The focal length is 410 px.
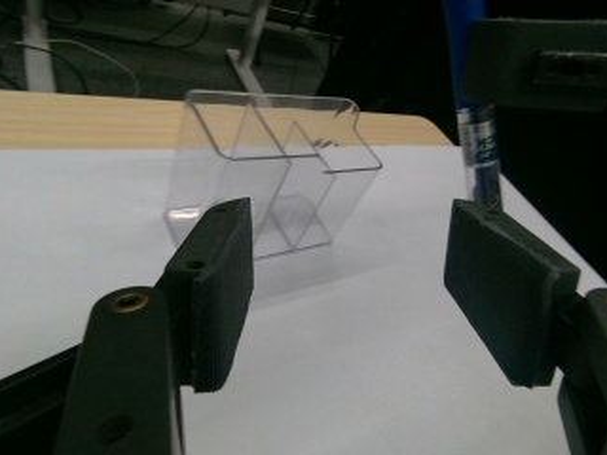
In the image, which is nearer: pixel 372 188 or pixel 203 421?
pixel 203 421

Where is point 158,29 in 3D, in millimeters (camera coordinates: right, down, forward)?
(-615, -844, 1773)

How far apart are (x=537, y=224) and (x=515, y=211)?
0.116 ft

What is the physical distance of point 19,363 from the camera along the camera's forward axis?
0.21 metres

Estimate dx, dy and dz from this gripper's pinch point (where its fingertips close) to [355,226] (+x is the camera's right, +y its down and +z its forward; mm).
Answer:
(33, -3, 262)

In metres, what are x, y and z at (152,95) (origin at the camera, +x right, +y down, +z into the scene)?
(-0.522, -0.459, 1.453)

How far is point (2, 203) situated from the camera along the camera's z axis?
0.27 m

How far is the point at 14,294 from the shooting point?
0.759 feet

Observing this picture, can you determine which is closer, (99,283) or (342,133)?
(99,283)

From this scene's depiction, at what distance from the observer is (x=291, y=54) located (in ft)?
6.77

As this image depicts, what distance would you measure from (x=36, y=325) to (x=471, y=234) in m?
0.23

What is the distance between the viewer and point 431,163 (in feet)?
1.66

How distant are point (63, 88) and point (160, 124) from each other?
1.16 metres

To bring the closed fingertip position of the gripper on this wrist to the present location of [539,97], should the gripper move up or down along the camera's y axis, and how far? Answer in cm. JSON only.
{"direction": "up", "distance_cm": 4.0}

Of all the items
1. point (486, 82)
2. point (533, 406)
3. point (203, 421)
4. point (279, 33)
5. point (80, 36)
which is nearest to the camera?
point (486, 82)

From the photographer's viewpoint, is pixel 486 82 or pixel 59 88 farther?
pixel 59 88

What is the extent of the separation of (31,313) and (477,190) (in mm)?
233

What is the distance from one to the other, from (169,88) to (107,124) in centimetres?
125.7

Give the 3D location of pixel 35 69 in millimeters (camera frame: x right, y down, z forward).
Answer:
(-825, -489, 1299)

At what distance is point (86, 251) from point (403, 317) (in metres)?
0.23

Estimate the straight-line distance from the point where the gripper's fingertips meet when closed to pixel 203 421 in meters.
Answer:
0.17

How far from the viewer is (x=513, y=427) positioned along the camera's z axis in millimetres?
290

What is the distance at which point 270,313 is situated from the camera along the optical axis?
28.1 cm

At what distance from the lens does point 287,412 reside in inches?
9.47

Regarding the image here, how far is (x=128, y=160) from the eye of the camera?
1.074ft

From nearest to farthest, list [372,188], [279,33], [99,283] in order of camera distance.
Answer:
[99,283] → [372,188] → [279,33]

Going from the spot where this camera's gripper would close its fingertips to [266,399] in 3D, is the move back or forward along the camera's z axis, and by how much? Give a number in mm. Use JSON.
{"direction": "forward", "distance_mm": 131}
